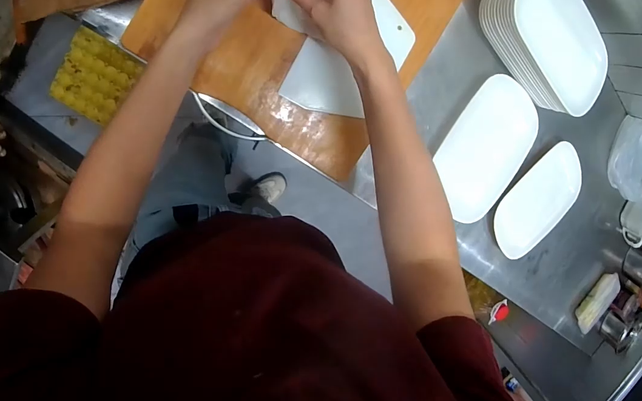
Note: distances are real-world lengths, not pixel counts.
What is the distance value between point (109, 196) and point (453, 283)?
0.31m

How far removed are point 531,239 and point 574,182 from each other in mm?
144

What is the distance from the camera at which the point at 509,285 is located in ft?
2.24

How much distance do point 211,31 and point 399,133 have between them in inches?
7.72

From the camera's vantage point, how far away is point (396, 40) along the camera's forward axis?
0.44 meters

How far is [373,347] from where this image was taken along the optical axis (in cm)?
23.8

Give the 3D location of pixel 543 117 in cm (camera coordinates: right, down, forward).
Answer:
(38.0, -12.8, 53.7)

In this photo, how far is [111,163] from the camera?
28.3 cm

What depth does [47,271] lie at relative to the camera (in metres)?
0.22

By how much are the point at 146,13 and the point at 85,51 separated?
924mm

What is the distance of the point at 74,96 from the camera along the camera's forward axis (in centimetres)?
106.3

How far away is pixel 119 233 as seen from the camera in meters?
0.31

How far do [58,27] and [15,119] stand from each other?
1.271ft

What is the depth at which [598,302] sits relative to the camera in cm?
77.4

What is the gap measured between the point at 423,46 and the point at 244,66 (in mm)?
238

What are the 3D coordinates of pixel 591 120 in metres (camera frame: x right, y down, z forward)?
(0.567, -0.144, 0.610)

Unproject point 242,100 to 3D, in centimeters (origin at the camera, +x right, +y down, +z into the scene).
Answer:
(-9.4, -12.2, 43.6)

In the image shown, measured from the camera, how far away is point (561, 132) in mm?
587
